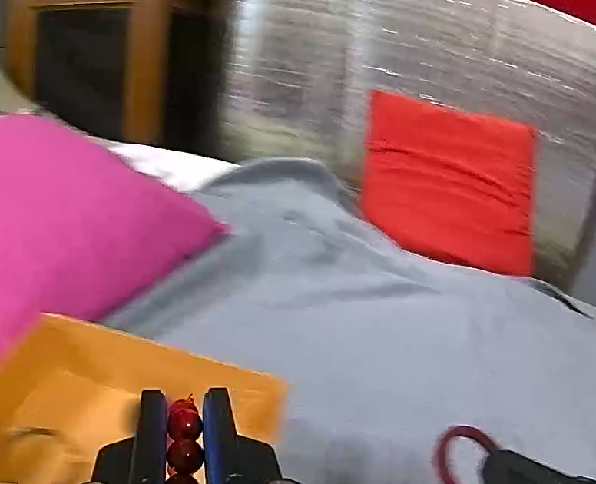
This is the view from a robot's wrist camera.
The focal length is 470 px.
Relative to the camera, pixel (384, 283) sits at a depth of 655 millimetres.
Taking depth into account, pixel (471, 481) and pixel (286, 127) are 943 millimetres apart.
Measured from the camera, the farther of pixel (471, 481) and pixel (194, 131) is pixel (194, 131).
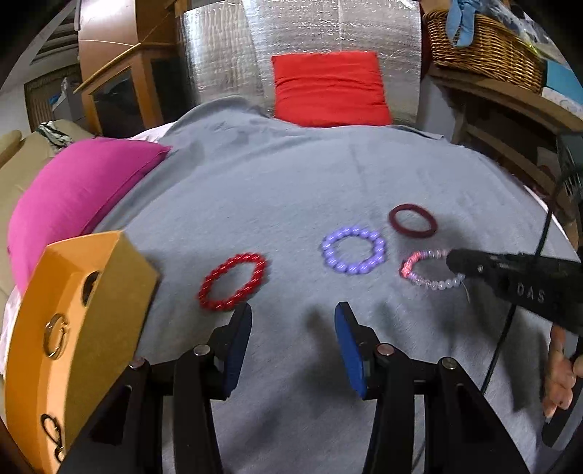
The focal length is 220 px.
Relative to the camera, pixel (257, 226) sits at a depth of 237 millimetres.
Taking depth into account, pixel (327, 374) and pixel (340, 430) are 39 millimetres apart.
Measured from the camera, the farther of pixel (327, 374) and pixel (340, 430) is pixel (327, 374).
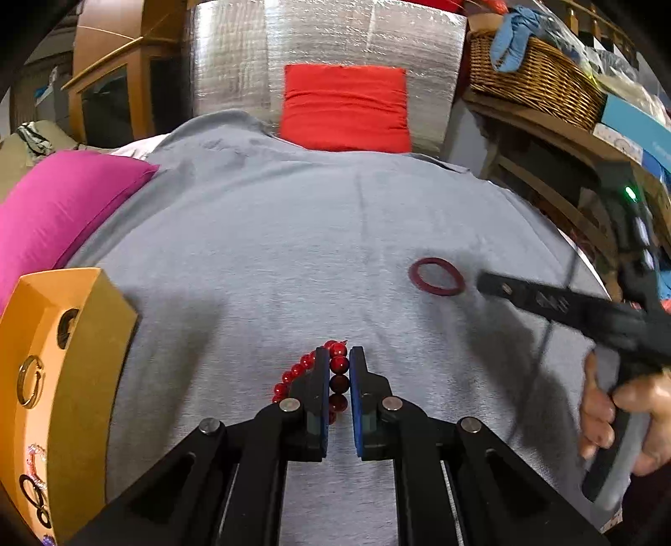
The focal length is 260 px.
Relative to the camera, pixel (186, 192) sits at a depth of 364 millimetres.
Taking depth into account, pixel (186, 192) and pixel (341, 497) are 456 millimetres apart.
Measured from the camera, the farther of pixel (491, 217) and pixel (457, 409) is pixel (491, 217).
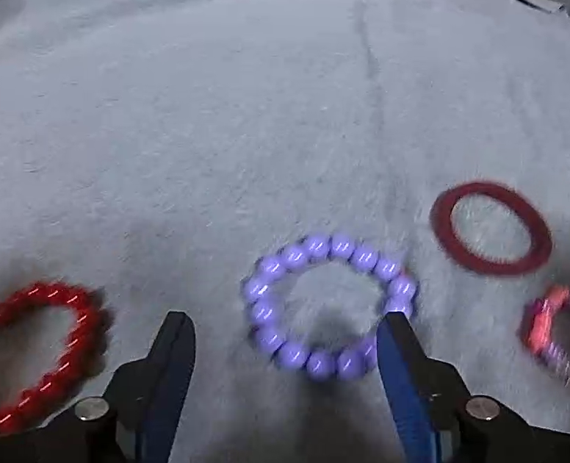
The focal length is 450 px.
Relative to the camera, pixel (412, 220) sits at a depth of 178 millimetres.
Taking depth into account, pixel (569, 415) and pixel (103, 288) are 172 millimetres apart.
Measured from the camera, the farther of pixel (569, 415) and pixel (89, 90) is pixel (89, 90).
